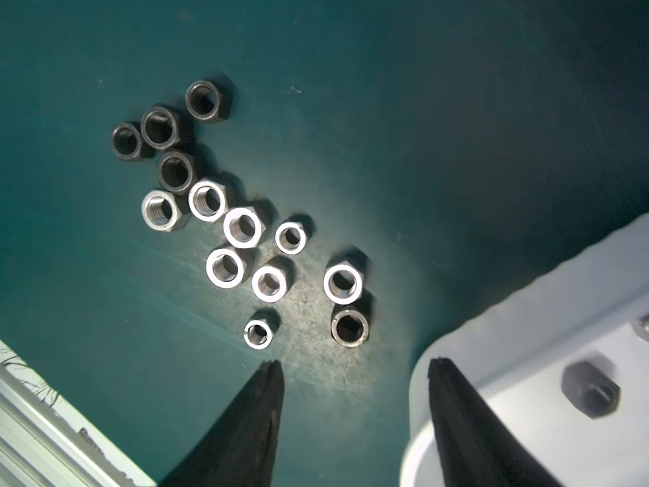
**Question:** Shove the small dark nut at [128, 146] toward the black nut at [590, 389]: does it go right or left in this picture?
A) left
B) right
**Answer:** B

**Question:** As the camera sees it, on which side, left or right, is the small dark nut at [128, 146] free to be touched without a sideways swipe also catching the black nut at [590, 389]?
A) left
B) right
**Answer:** A

